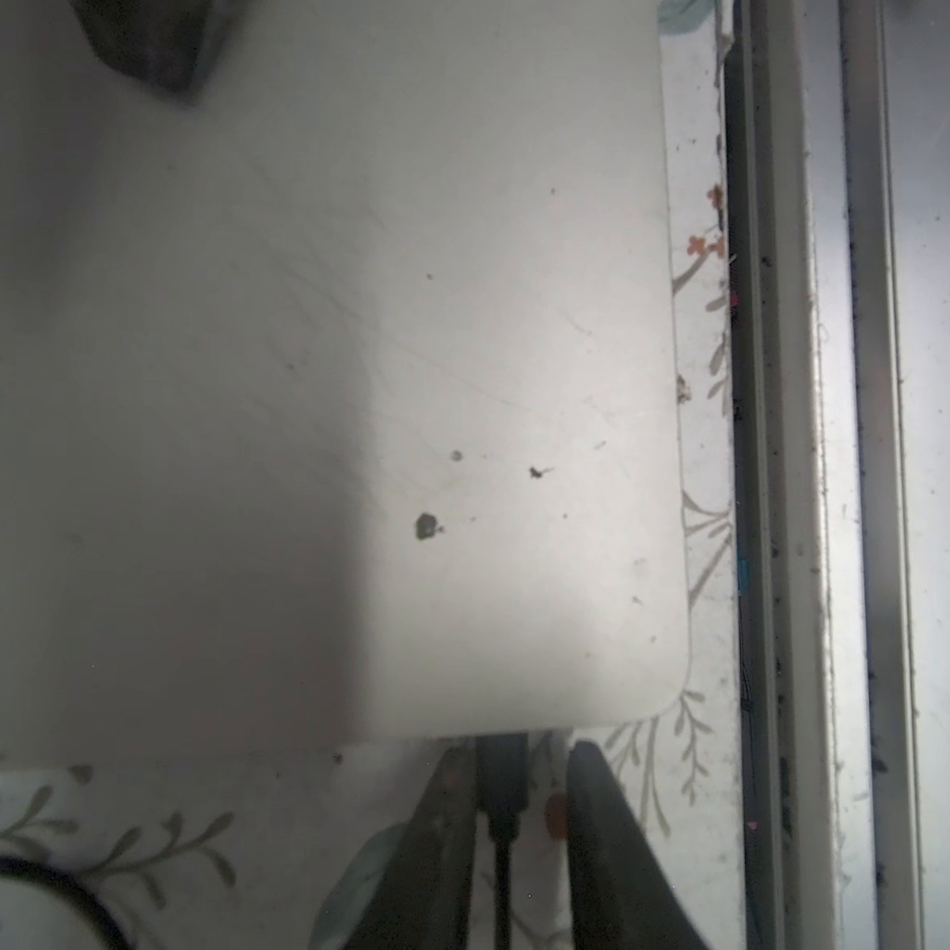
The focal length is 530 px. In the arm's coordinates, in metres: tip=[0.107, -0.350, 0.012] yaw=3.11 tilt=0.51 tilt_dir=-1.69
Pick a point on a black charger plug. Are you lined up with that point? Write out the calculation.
Black charger plug: at (503, 777)
Spot straight below the gripper: (538, 765)
Error right in the picture ≈ -0.007 m
Error up in the picture ≈ -0.001 m
Picture right, in the arm's axes = (cos(yaw), sin(yaw)) = (cos(3.11), sin(3.11)) = (-1.000, 0.032)
Picture up, in the arm's axes = (-sin(yaw), cos(yaw)) = (-0.032, -1.000)
Move = error right · picture right + error up · picture up = -0.007 · (-1.000, 0.032) + (-0.001) · (-0.032, -1.000) = (0.007, 0.001) m
New position = tip + move = (0.107, -0.350) + (0.007, 0.001) = (0.114, -0.349) m
Distance to move = √(0.007² + 0.001²) = 0.007 m
Lined up (within 0.02 m)? 0.007 < 0.02, so yes
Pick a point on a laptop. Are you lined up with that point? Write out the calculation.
Laptop: at (226, 412)
Spot straight below the gripper: (538, 765)
Error right in the picture ≈ -0.053 m
Error up in the picture ≈ 0.059 m
Picture right, in the arm's axes = (cos(yaw), sin(yaw)) = (cos(3.11), sin(3.11)) = (-1.000, 0.032)
Picture up, in the arm's axes = (-sin(yaw), cos(yaw)) = (-0.032, -1.000)
Move = error right · picture right + error up · picture up = -0.053 · (-1.000, 0.032) + 0.059 · (-0.032, -1.000) = (0.051, -0.061) m
New position = tip + move = (0.107, -0.350) + (0.051, -0.061) = (0.158, -0.411) m
Distance to move = √(0.051² + (-0.061)²) = 0.080 m
Lined up (within 0.02 m)? 0.080 ≥ 0.02, so no
